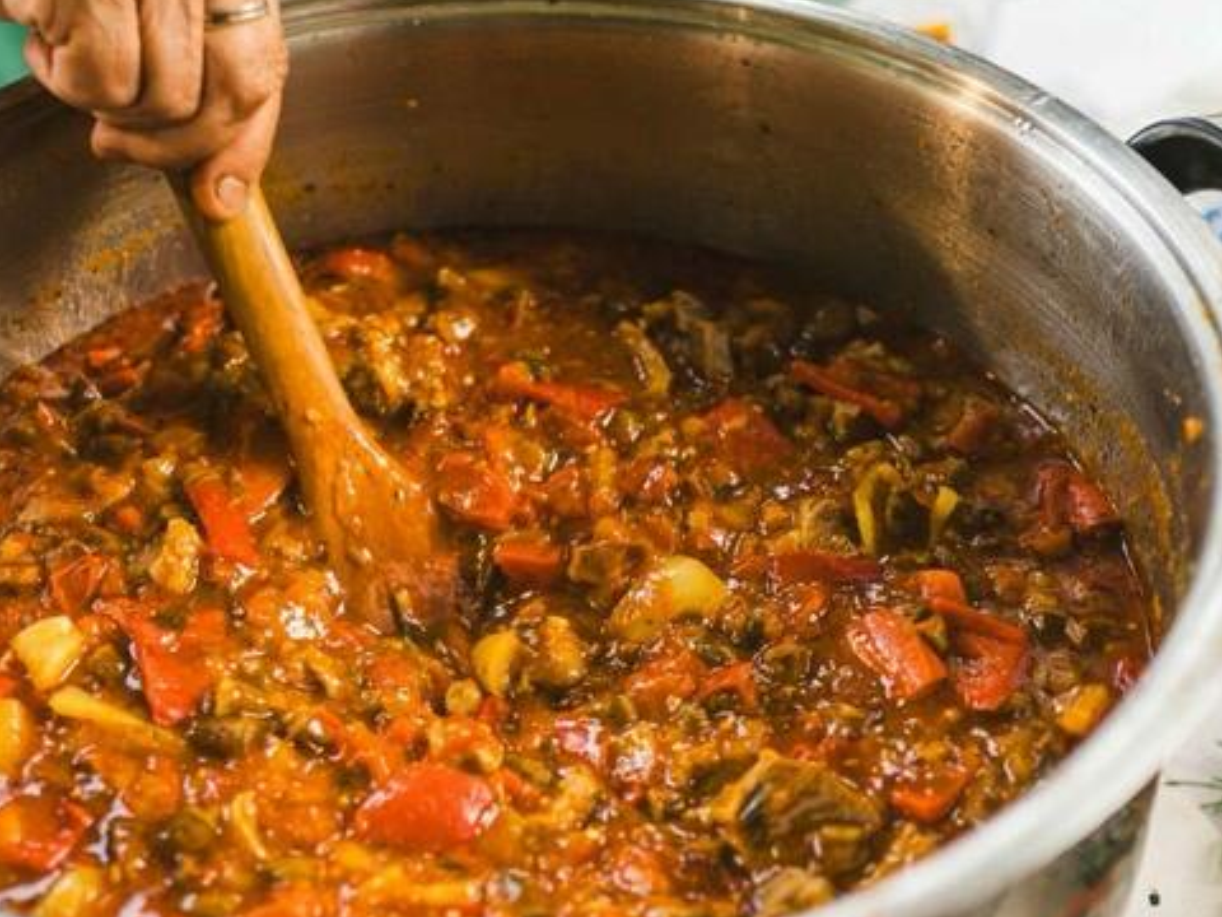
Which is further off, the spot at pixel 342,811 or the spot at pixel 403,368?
spot at pixel 403,368

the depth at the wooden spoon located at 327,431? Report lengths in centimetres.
85.9

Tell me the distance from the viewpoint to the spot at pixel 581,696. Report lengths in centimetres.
82.5

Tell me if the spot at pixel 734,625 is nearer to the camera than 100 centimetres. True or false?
True.

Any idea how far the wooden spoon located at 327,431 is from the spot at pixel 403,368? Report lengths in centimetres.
6.4

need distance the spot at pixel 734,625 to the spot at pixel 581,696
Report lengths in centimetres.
4.8

